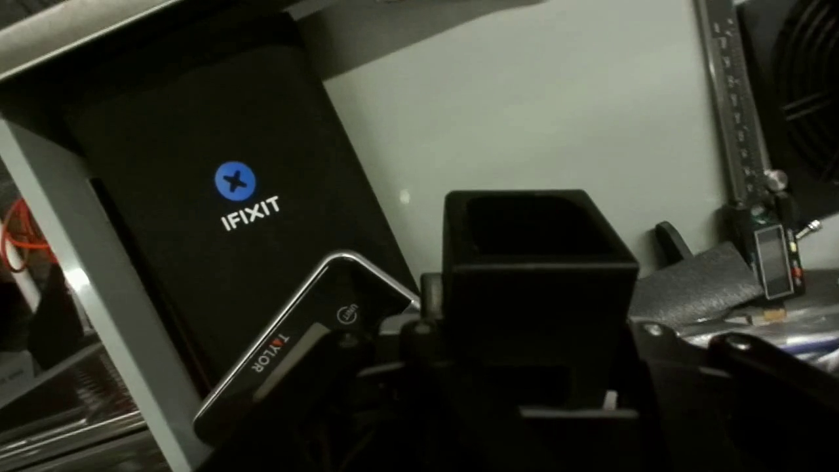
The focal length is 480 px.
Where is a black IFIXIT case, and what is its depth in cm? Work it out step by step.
Position in the image: (197, 132)
Edge pixels: (161, 34), (285, 301)
Size in the image = sqrt((285 - 161)^2 + (301 - 34)^2) = 294 px
True size ≈ 15.0 cm
Distance from the camera = focal length * true size / size in the image = 480 * 15.0 / 294 = 24.5 cm
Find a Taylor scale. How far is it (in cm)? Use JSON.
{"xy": [354, 289], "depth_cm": 25.9}
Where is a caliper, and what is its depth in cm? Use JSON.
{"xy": [734, 111], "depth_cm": 26.4}
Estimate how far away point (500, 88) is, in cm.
27.3
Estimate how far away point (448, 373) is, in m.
0.099
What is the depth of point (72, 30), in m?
0.207
